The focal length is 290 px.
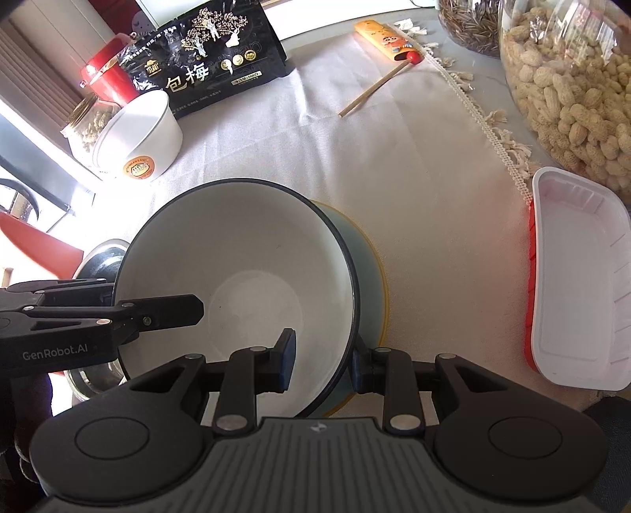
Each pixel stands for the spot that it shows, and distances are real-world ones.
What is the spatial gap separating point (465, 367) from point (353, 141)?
10.49 inches

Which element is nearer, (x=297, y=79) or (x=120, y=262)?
(x=120, y=262)

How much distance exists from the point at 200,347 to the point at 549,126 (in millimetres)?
333

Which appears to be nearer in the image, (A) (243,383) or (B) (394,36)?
(A) (243,383)

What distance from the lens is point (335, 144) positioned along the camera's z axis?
0.296 metres

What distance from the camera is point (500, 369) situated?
0.181m

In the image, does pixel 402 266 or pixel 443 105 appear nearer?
pixel 402 266

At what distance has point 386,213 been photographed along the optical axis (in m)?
0.251

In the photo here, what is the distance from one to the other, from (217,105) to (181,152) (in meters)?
0.098

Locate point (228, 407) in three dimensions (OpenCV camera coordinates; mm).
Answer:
(-21, 33, 60)

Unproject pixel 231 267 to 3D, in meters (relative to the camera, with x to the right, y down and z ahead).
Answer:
(-0.052, 0.001, 0.172)

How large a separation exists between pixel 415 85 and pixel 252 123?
21.6cm

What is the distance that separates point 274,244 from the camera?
0.526 feet

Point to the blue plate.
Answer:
(374, 285)

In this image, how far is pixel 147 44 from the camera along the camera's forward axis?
28.4 cm

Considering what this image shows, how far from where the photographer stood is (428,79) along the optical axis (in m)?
0.296

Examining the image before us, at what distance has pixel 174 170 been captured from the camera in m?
0.363

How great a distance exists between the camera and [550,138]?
19.0 centimetres
